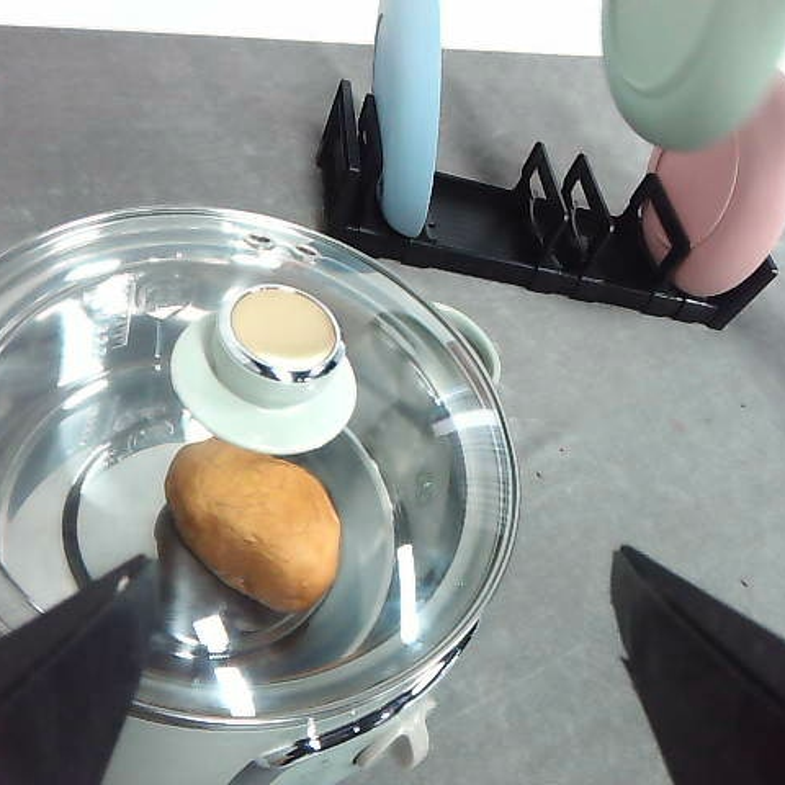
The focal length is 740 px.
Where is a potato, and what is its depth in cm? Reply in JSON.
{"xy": [255, 524], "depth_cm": 32.5}
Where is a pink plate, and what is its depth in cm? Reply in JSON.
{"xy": [743, 187], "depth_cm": 59.7}
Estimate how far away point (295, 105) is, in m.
0.726
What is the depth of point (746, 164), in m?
0.590
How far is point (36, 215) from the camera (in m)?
0.524
